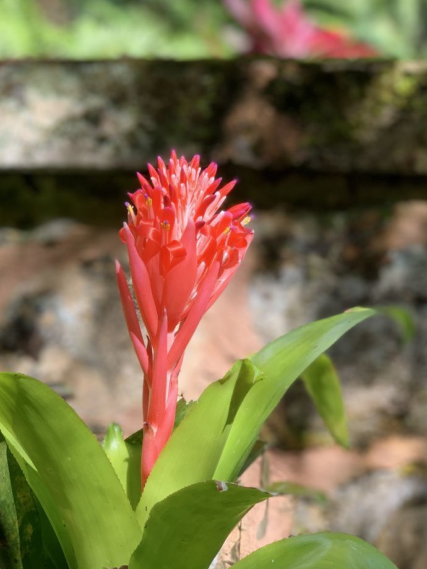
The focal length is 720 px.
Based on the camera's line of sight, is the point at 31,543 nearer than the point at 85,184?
Yes

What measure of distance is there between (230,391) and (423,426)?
2.53 feet

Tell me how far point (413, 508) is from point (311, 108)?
0.64 metres

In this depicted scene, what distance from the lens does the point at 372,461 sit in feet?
3.72

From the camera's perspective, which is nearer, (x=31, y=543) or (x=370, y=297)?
(x=31, y=543)

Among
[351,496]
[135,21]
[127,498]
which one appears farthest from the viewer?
[135,21]

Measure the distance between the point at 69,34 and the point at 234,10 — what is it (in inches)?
28.7

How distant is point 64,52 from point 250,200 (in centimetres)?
155

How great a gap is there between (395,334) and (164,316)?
0.74 m

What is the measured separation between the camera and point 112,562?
48 centimetres

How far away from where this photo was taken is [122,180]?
117cm

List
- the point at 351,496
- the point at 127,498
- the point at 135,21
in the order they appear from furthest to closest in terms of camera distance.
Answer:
the point at 135,21 → the point at 351,496 → the point at 127,498

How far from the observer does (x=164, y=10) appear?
29.9 ft

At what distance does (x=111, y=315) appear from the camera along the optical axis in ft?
3.76

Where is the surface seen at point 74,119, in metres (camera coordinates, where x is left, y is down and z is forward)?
(0.22, -0.26, 1.11)

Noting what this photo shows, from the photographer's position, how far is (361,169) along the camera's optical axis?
1130mm

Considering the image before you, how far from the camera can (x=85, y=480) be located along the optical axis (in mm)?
460

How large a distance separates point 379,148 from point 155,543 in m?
0.83

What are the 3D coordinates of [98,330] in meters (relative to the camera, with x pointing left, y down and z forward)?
(0.18, 0.07, 1.14)

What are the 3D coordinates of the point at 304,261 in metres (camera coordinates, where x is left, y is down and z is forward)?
(-0.15, -0.04, 1.19)

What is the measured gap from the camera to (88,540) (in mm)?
472

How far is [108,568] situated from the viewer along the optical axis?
470 mm

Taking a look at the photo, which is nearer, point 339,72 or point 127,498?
point 127,498
